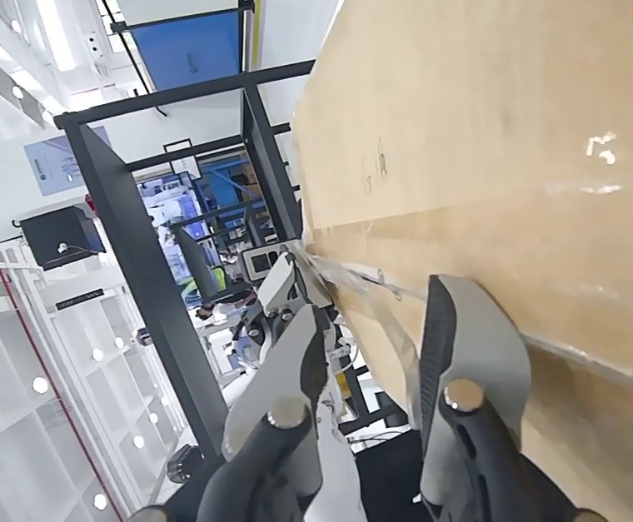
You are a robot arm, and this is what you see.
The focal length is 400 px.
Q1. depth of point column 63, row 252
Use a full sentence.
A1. Point column 63, row 252 appears at a camera distance of 368.8 cm.

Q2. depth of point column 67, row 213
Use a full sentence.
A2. Point column 67, row 213 appears at a camera distance of 366.2 cm.

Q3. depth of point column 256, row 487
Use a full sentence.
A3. Point column 256, row 487 appears at a camera distance of 6.6 cm.

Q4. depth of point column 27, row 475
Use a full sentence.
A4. Point column 27, row 475 appears at a camera distance of 403.6 cm.

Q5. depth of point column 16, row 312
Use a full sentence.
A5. Point column 16, row 312 appears at a camera distance of 488.4 cm.

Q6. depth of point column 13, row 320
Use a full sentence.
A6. Point column 13, row 320 appears at a camera distance of 482.7 cm.

